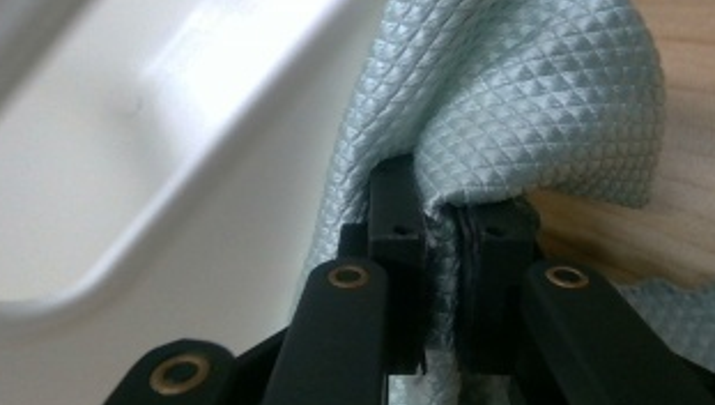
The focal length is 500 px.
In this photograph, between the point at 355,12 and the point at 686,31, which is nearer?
the point at 355,12

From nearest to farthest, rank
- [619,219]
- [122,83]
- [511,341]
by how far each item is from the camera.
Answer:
[511,341], [619,219], [122,83]

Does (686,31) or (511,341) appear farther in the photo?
(686,31)

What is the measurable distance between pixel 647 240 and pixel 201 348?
0.106 m

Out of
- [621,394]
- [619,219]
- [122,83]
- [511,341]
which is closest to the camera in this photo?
[621,394]

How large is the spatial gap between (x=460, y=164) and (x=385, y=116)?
0.65 inches

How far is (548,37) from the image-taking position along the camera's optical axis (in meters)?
0.082

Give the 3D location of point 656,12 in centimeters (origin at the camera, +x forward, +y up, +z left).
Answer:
(14.0, 5.6, -8.8)

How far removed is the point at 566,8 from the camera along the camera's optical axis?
0.081 metres

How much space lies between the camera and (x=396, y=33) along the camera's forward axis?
0.083 meters

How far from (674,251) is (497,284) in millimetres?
64

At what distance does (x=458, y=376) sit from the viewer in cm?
8.8

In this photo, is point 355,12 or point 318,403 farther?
point 355,12

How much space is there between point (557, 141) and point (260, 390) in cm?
6.1

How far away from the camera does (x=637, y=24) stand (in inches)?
3.20

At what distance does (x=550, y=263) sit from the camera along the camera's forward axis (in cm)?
7.5

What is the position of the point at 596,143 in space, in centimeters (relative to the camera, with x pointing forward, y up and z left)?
(8.6, 1.0, -4.2)

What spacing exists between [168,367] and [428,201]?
0.048m

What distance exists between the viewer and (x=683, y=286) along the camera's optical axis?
103 millimetres

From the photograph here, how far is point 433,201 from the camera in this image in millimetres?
87

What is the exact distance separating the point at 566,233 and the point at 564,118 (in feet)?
0.186

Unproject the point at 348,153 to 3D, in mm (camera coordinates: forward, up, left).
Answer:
(96, 10, 2)

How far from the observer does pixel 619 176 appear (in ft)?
0.313
